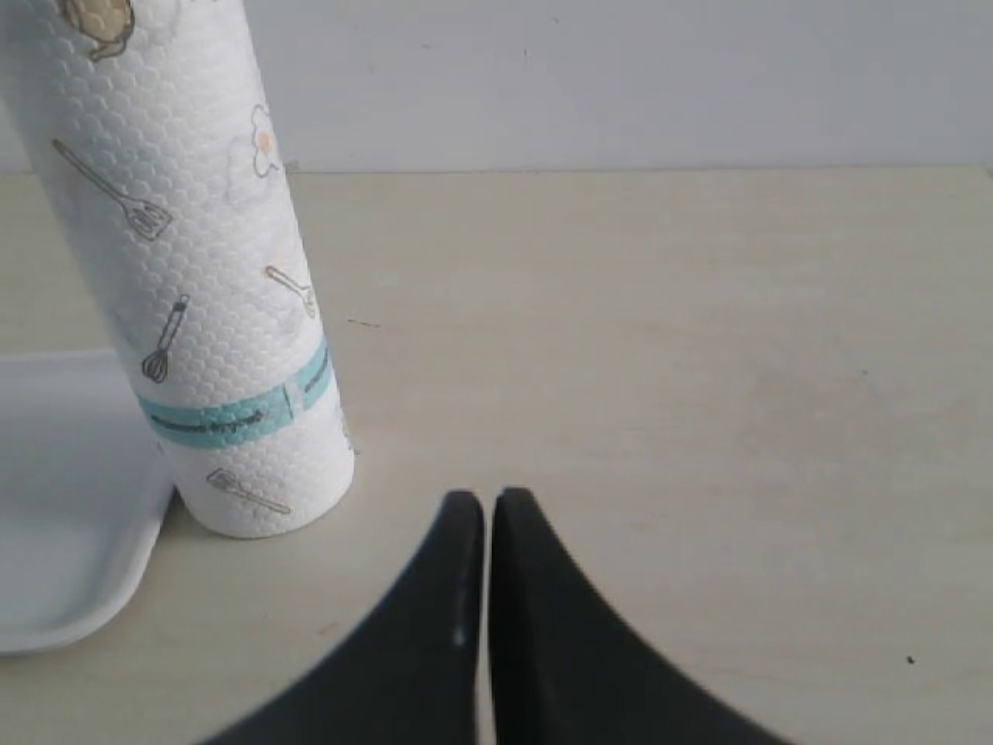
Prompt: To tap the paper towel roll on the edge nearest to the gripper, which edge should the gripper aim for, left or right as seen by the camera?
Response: right

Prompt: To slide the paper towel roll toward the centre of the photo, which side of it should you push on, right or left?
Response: left

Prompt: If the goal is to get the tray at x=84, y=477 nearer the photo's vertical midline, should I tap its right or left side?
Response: left

